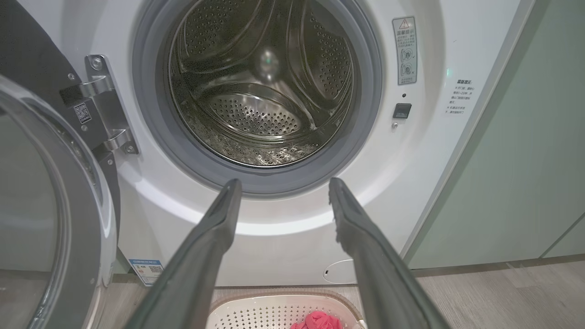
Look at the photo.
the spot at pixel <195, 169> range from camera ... 37.4 centimeters
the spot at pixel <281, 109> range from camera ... 72.2 centimeters
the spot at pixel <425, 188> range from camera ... 38.8 centimeters
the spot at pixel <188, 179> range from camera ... 38.5 centimeters
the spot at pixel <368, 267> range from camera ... 6.7 centimeters
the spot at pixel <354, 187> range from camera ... 40.7 centimeters
